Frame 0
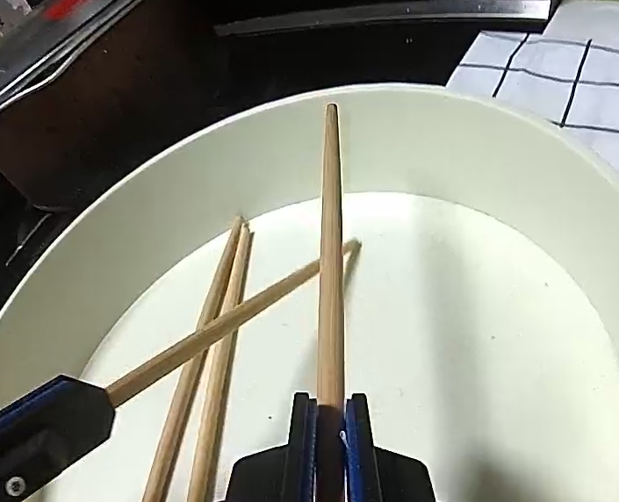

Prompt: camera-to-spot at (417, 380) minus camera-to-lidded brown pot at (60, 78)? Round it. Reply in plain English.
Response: I'd say -3 inches.

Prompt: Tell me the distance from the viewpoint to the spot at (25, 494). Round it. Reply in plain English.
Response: The depth is 4 inches.

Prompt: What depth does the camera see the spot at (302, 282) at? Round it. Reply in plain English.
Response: I'd estimate 10 inches.

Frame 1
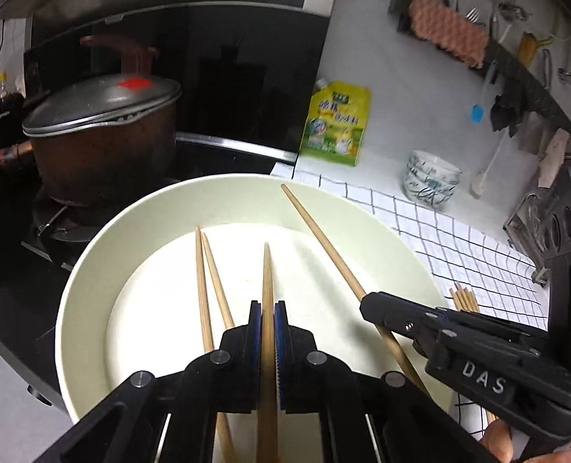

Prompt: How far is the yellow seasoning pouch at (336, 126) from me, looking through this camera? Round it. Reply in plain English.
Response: Roughly 19 inches from the viewpoint.

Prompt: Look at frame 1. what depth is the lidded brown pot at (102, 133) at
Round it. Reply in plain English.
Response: The camera is 6 inches from the lidded brown pot at (102, 133).

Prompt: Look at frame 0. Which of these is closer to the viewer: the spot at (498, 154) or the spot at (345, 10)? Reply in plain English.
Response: It looks like the spot at (498, 154) is nearer.

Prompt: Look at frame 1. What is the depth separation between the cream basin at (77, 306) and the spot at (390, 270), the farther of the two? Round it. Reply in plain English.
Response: It's 5 inches farther away.

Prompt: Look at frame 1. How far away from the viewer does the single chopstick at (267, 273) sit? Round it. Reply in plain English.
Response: It's roughly 8 inches from the lens.

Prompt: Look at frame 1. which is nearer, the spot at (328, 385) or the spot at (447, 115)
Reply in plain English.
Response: The spot at (328, 385).

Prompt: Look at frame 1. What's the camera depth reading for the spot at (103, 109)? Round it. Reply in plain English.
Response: Its depth is about 6 inches.

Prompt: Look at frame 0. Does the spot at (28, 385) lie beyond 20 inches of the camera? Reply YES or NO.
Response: NO

